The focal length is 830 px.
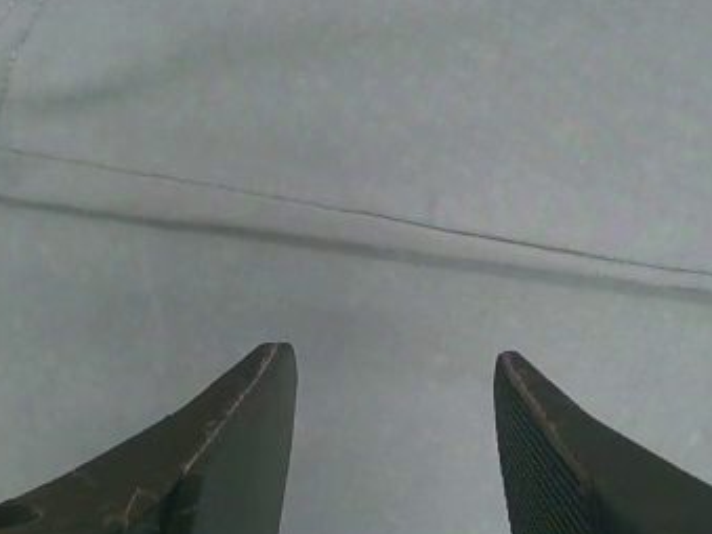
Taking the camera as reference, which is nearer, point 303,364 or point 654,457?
point 654,457

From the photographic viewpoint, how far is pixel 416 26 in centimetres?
20.1

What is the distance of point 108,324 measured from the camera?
8.44 inches

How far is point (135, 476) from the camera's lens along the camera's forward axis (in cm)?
8.8

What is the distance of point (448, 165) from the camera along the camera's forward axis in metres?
0.205

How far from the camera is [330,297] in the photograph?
0.211 metres

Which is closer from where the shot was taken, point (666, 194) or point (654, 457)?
point (654, 457)

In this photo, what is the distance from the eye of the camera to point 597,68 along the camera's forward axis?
200 millimetres

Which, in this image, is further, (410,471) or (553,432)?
(410,471)

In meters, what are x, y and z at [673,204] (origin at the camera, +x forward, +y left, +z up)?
(0.204, -0.080, 0.016)

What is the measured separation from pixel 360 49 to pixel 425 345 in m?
0.076

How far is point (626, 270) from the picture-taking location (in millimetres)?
207

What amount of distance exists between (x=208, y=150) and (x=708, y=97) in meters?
0.125

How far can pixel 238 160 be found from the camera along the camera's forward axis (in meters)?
0.207

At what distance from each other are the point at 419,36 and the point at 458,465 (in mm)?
110

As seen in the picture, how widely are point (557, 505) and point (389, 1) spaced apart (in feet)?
0.481

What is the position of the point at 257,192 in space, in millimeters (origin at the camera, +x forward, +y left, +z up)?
(207, 24, 19)

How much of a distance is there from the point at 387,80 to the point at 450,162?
0.025m

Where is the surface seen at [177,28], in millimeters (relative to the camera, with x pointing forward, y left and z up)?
(203, 43, 58)

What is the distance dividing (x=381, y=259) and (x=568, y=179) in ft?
0.167

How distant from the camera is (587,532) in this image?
0.072 meters
